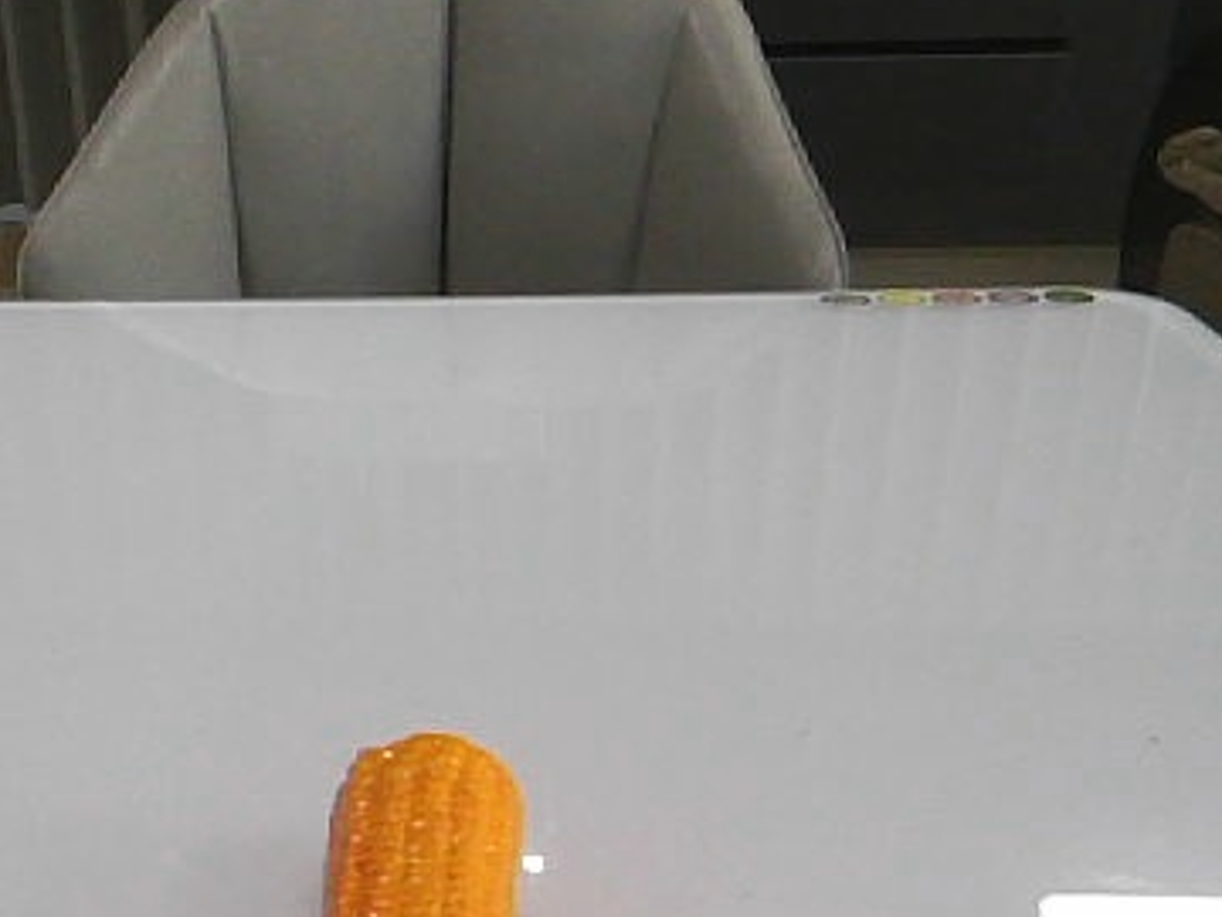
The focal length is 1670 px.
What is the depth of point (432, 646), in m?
0.546
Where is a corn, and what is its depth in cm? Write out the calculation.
Position in the image: (429, 847)
Endpoints: (328, 887), (521, 899)
Span in the image = √((521 − 328)² + (899 − 887)²) = 193 px
True span ≈ 4.3 cm
Distance = focal length × true span ÷ span in the image = 1670 × 4.3 ÷ 193 = 37.2 cm
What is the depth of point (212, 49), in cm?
103.7
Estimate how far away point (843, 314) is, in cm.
86.1
